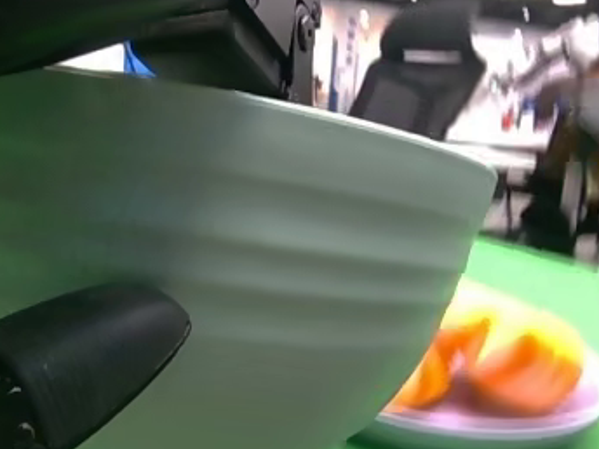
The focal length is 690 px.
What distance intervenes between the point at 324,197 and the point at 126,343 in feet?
0.132

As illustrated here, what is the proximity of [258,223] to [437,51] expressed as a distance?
2079mm

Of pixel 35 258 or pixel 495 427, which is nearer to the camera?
pixel 35 258

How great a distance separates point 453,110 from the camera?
2.083 m

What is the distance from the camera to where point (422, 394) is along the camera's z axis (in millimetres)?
390

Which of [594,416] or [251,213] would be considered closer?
[251,213]

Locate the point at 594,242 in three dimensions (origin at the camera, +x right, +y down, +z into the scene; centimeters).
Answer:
(136.5, 8.0, 335.9)

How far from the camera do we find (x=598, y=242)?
131.53 inches

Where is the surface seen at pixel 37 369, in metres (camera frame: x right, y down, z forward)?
(-0.031, 0.017, 0.078)

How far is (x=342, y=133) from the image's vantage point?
0.109 m

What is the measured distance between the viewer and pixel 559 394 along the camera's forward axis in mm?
383

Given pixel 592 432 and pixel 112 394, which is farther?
pixel 592 432

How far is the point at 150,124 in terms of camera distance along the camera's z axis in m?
0.098

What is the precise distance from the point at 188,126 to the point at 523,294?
595mm

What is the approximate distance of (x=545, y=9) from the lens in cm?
513.9

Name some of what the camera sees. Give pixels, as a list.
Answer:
- pale bowl [277,275]

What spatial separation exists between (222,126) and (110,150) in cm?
1.7

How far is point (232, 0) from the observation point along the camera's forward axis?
106 millimetres
